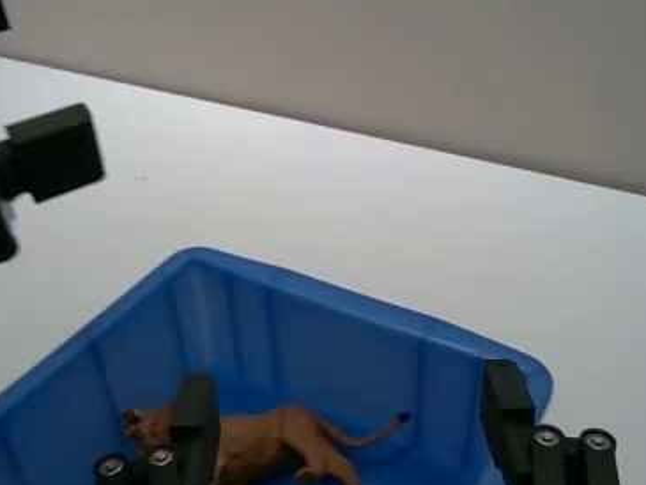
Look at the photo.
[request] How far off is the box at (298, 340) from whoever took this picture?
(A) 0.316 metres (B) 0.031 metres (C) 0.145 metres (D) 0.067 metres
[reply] A
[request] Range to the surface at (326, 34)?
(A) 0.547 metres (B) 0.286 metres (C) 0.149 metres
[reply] A
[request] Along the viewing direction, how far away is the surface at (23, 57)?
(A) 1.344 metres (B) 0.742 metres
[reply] B
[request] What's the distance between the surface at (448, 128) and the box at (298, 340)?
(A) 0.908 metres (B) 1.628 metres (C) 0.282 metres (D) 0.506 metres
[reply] C
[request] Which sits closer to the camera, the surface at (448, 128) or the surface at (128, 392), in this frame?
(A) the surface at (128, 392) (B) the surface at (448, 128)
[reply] A
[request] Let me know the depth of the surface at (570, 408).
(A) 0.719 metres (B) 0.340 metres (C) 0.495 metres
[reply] B
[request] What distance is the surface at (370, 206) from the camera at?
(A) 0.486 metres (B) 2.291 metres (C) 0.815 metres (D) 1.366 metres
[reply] A
